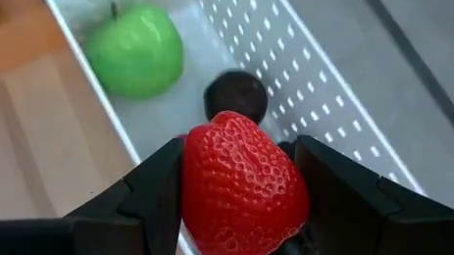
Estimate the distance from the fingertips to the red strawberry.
2 centimetres.
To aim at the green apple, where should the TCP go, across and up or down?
Left 7 centimetres; up 1 centimetre.
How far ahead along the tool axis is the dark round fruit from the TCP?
16 centimetres.
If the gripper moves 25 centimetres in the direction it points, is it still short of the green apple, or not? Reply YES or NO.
NO.
